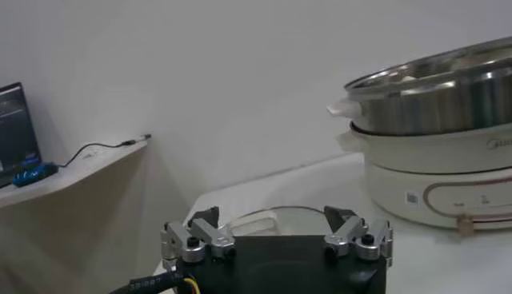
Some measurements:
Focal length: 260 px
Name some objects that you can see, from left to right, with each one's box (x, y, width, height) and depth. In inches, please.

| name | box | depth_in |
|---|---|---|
| black laptop | [0, 83, 42, 104] | 29.4 |
| blue electronic device | [12, 162, 46, 25] | 20.6 |
| stainless steel steamer pot | [328, 38, 184, 98] | 11.4 |
| white electric cooker | [328, 38, 184, 196] | 12.6 |

